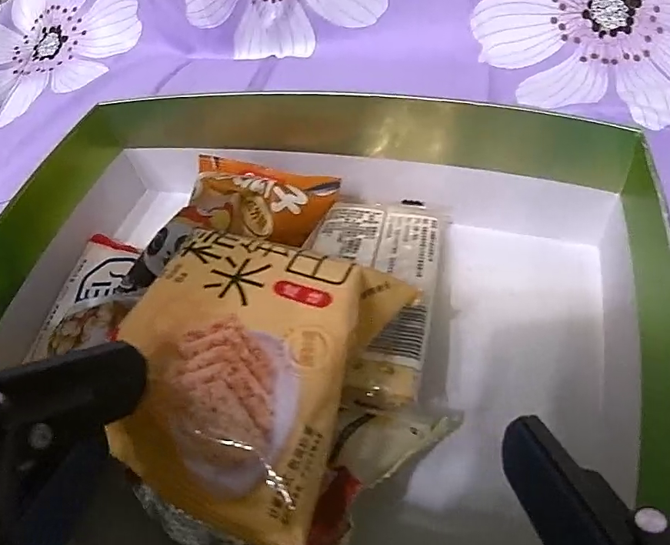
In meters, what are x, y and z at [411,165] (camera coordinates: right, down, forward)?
(0.034, -0.048, 0.205)

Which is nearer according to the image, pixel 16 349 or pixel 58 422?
pixel 58 422

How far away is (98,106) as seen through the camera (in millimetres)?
224

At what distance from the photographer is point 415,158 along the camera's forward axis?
201 millimetres

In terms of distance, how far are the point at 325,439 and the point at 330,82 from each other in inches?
11.61

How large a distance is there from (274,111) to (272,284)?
4.09 inches

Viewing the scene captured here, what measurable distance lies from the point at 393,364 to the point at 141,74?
38.2 cm

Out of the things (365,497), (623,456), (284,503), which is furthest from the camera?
(365,497)

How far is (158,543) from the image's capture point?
14.4 cm

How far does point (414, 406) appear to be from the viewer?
148mm

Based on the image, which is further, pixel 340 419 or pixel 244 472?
pixel 340 419

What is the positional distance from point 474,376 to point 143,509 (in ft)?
0.454

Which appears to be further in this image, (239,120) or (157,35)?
(157,35)

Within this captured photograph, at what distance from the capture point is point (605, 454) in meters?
0.143

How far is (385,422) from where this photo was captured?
143 millimetres

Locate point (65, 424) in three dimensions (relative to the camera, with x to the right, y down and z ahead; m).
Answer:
(-0.051, 0.029, 0.075)

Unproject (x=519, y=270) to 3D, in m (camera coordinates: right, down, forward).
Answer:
(0.084, -0.001, 0.204)

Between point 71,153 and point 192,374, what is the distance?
0.169 m

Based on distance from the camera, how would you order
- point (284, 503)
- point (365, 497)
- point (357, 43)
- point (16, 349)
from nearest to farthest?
point (284, 503) < point (365, 497) < point (16, 349) < point (357, 43)

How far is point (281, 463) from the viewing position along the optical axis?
0.335 ft

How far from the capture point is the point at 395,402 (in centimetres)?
14.7

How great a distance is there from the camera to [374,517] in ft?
0.486

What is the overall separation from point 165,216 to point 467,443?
201 mm
